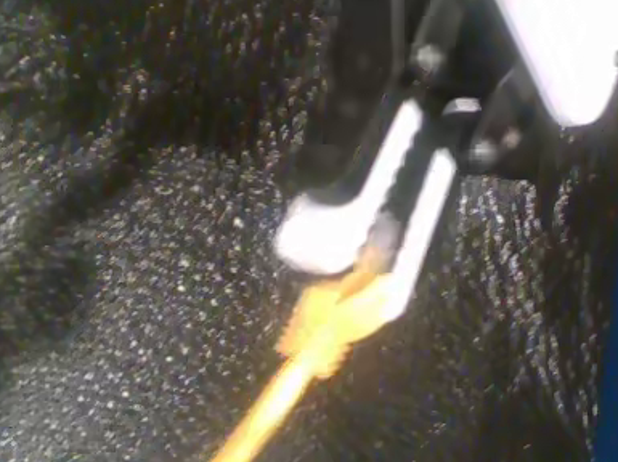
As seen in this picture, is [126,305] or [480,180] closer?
[126,305]

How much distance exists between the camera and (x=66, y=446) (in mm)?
478

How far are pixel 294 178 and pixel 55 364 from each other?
15.7 centimetres

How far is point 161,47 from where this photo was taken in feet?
1.71

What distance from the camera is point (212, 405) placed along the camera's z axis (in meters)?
0.51

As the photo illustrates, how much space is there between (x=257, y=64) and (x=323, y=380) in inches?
6.88

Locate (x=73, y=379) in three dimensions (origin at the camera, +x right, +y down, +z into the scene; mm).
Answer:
(-114, 72, 483)

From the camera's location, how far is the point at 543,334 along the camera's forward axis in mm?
581

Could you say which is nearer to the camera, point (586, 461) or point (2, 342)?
point (2, 342)

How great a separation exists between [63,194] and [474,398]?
0.829ft

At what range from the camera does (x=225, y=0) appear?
536mm

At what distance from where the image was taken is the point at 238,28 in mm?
536

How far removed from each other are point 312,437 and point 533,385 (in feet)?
0.47

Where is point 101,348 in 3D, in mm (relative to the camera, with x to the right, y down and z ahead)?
(-101, 58, 491)

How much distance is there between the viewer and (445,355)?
55.6cm

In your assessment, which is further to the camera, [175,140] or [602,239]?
[602,239]

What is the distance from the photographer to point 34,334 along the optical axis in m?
0.48

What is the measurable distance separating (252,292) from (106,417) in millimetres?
97

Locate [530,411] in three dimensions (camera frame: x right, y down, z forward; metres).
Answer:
(0.132, 0.108, 0.572)

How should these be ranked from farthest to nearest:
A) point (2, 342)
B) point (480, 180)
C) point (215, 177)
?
1. point (480, 180)
2. point (215, 177)
3. point (2, 342)

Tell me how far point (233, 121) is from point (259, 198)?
43mm

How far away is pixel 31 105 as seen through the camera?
49.5 centimetres

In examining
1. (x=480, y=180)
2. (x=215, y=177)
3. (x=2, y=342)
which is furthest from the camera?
(x=480, y=180)
